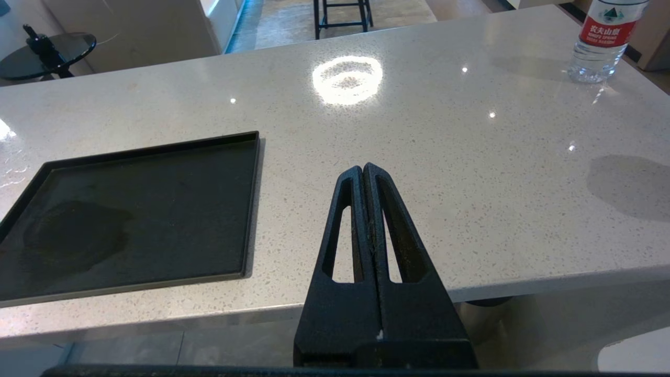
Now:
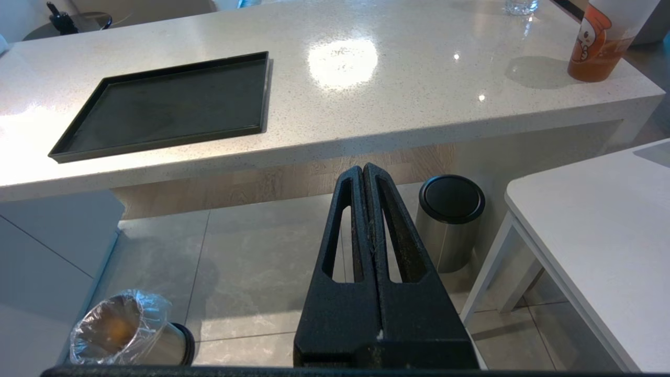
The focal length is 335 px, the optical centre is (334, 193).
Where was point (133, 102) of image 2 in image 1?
[78, 203]
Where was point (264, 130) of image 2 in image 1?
[248, 272]
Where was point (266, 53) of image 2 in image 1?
[255, 133]
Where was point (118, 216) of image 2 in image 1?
hidden
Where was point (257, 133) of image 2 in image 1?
[239, 279]
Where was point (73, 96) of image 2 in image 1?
[6, 186]
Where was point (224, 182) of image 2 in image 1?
hidden
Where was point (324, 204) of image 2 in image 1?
hidden
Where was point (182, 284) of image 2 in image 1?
[167, 353]
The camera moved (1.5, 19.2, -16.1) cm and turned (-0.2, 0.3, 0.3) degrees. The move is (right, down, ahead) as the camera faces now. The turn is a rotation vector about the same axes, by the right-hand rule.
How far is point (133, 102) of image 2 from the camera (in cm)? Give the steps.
Same point in image 1: (78, 203)
Lens distortion: small
Corrected for the turn = (78, 203) rotated by (0.2, -0.3, -0.3) degrees = (75, 203)
Shift in y = 203 - 102 = 101 px
Pixels from centre = 203 - 193 = 10 px
Depth = (focal length * move down - pixels from centre * move ahead) / shift = (335 * 19.2 - 10 * (-16.1)) / 101 = (6432 - (-161)) / 101 = 6593 / 101 = 65.3 cm
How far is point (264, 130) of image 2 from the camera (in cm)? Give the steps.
Same point in image 1: (248, 272)
Lens distortion: small
Corrected for the turn = (248, 272) rotated by (0.2, -0.3, -0.3) degrees = (247, 271)
Shift in y = 271 - 130 = 141 px
Pixels from centre = 271 - 193 = 78 px
Depth = (focal length * move down - pixels from centre * move ahead) / shift = (335 * 19.2 - 78 * (-16.1)) / 141 = (6432 - (-1255.8)) / 141 = 7687.8 / 141 = 54.5 cm
